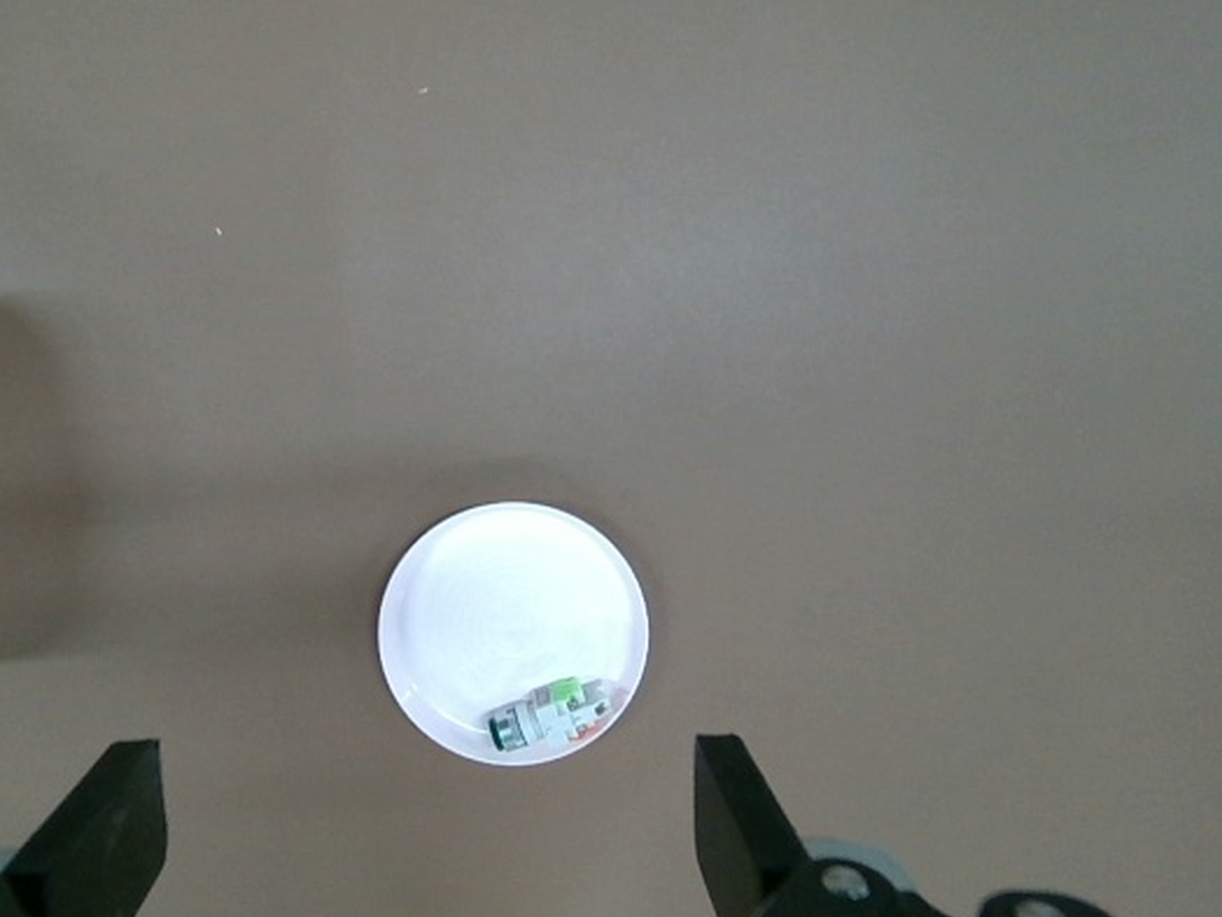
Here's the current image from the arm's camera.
The span of the pink plate located at (460, 607) from edge to edge is 18.6 cm.
The distance between the camera and the pink plate located at (460, 607) comes out to 62.5 cm.
